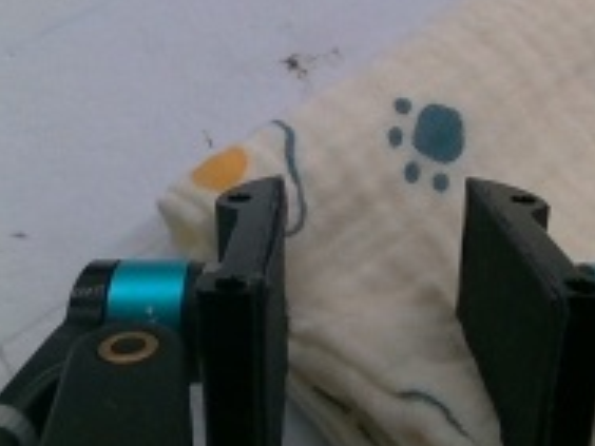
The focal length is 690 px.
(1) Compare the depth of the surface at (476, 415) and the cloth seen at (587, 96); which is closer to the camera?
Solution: The surface at (476, 415) is nearer the lens.
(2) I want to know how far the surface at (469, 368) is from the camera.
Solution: Close to 8.7 cm.
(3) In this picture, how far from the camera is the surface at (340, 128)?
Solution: Looks like 10.0 cm.
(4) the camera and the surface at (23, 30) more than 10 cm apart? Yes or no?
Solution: yes
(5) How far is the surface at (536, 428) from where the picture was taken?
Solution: Estimated at 7.1 cm.
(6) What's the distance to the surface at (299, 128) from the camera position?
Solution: Looks like 9.9 cm.
